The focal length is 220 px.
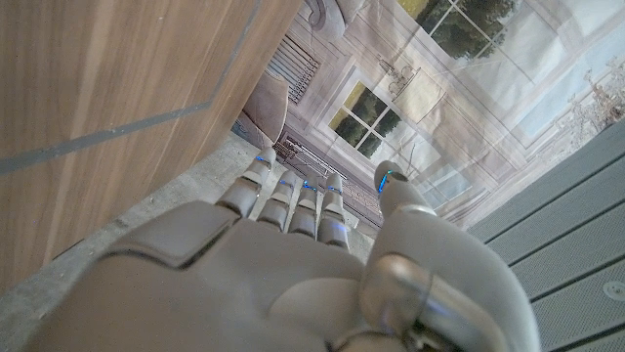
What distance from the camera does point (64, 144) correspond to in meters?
0.221

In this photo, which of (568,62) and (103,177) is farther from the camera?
(568,62)

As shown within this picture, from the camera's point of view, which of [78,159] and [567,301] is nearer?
[78,159]

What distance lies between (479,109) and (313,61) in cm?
49.7

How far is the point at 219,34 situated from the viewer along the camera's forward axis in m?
0.338

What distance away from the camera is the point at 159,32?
0.781 feet

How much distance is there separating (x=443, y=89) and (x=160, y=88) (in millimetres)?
691

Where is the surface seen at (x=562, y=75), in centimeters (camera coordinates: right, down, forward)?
(62.9, -25.4, 55.5)

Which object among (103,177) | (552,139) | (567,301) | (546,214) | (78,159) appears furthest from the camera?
(546,214)

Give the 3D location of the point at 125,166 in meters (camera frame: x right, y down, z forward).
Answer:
(-0.300, -0.024, 0.341)

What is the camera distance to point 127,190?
15.35 inches

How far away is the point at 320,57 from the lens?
652 millimetres

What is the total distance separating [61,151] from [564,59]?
960 millimetres

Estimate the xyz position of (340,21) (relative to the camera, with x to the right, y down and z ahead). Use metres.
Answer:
(0.067, -0.420, 0.608)

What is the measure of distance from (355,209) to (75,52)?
809 mm

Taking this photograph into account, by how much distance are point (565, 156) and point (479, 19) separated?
48.7 cm

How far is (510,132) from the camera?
2.062 ft

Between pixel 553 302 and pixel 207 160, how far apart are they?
162.4cm

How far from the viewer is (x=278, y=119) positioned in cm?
73.1

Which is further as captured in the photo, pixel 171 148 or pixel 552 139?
pixel 552 139

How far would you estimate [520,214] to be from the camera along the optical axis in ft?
4.455

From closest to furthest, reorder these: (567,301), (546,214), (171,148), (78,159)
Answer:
(78,159) < (171,148) < (567,301) < (546,214)

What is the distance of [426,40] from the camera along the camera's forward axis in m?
0.592
